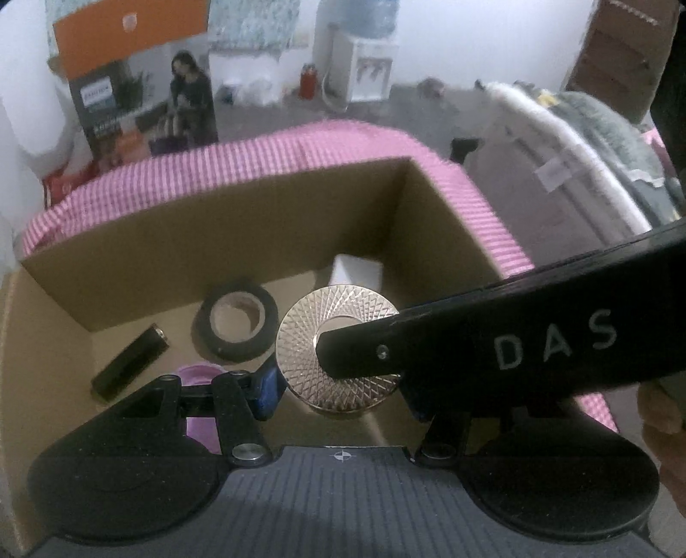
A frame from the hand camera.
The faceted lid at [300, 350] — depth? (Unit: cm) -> About 12.4 centimeters
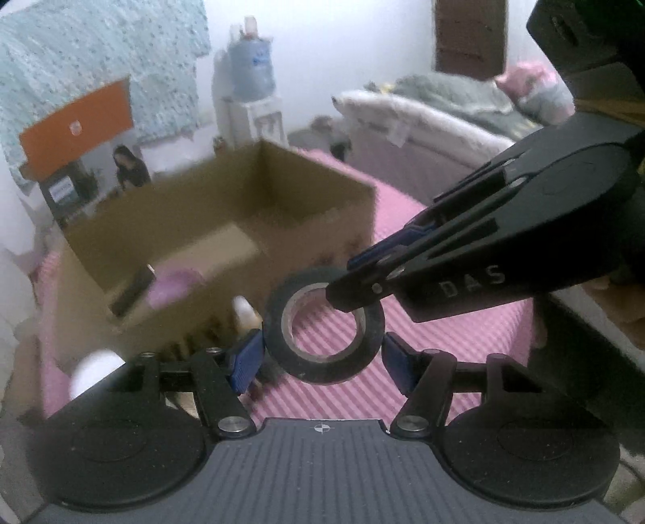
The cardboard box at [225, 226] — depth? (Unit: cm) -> About 42.5 centimeters
